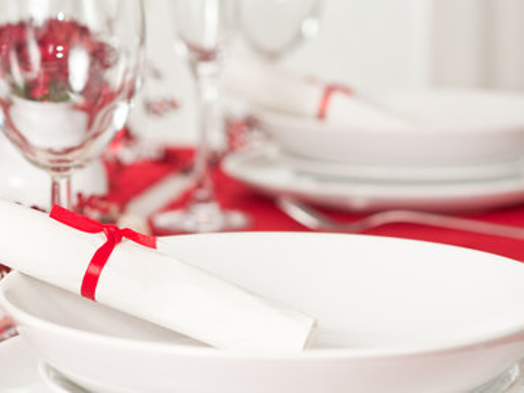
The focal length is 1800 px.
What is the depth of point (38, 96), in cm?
87.1
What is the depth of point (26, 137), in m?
0.88
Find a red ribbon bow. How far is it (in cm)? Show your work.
Location: (101, 250)
Opposite edges: (55, 205), (110, 255)
Span in pixels = √((110 - 55)² + (255 - 205)²) = 74 px
Actual span ≈ 3.2 cm
Depth = focal length · actual span / span in pixels = 1800 · 3.2 / 74 = 77.8 cm
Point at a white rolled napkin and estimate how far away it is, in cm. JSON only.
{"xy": [127, 276], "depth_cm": 76.8}
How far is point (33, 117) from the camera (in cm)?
87.1
